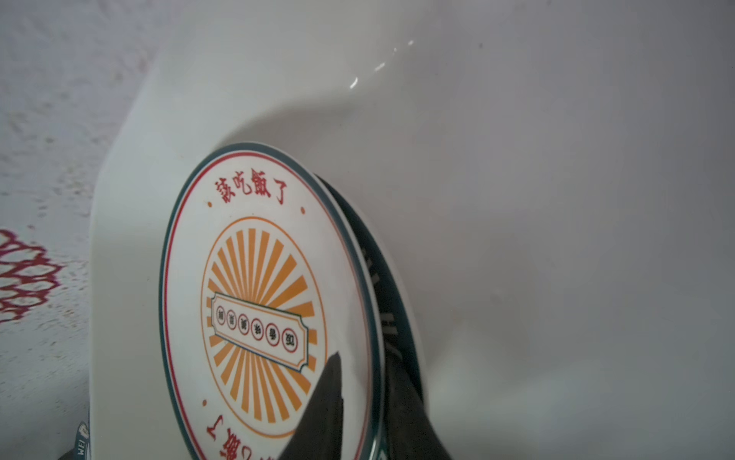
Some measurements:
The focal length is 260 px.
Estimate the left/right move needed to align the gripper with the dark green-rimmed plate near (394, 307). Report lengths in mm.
right 12 millimetres

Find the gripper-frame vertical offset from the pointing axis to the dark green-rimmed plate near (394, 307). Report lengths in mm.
up 21 millimetres

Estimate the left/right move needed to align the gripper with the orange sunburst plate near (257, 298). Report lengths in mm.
left 56 millimetres

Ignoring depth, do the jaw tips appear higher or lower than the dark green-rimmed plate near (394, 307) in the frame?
lower

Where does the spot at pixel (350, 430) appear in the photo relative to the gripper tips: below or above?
below

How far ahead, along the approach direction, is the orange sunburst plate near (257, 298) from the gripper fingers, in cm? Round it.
5 centimetres

